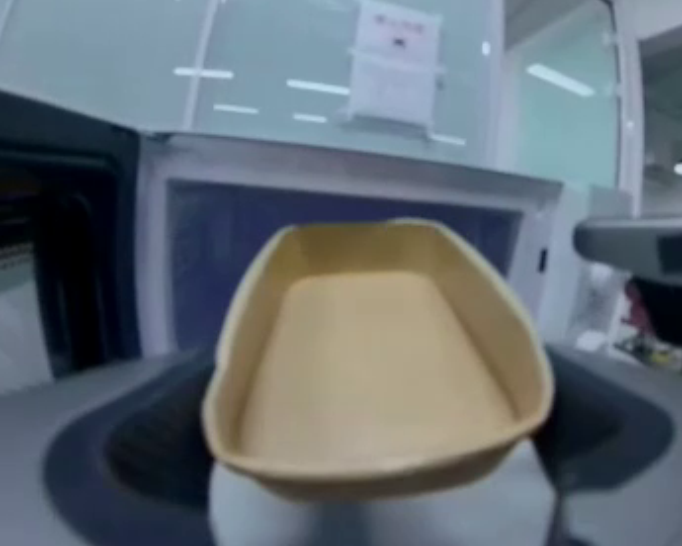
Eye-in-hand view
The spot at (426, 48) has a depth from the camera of 84.2 cm.
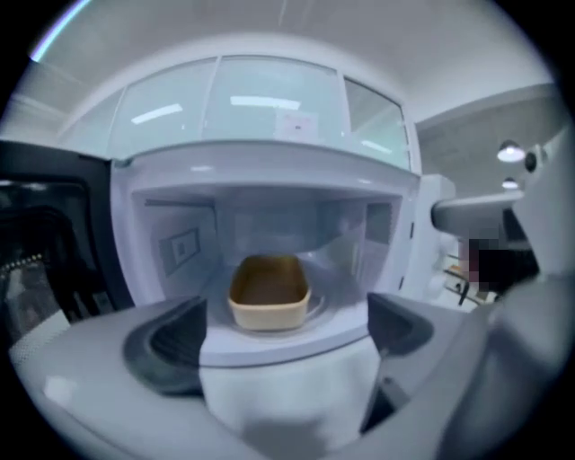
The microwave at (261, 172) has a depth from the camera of 9.3 cm.
